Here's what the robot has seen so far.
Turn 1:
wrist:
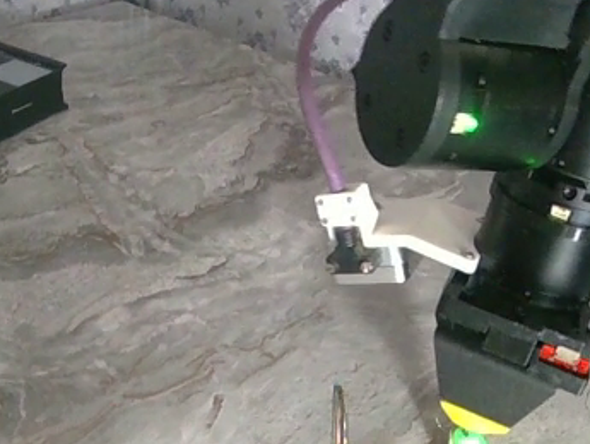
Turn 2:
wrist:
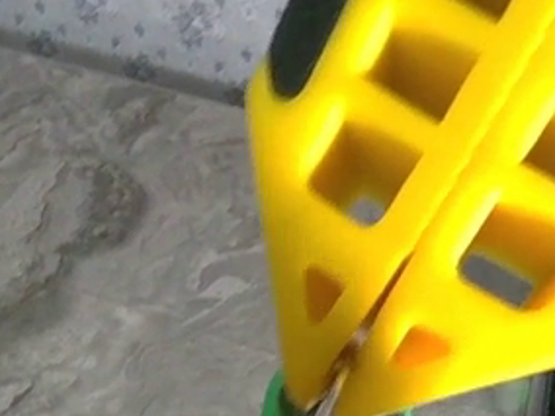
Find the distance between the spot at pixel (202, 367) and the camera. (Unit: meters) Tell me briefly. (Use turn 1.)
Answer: About 0.386 meters.
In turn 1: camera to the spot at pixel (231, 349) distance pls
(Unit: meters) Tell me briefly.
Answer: Estimated at 0.401 meters.
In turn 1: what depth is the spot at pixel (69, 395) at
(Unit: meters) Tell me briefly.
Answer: Approximately 0.358 meters.
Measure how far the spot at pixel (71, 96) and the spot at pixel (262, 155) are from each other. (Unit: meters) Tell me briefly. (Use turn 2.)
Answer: Straight line: 0.646 meters.
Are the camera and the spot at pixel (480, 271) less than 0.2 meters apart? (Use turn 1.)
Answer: no
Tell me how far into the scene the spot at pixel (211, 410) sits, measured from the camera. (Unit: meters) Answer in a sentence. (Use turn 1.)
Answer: That's 0.361 meters.
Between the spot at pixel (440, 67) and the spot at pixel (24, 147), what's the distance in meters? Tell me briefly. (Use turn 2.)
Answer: Around 0.585 meters, point to point.
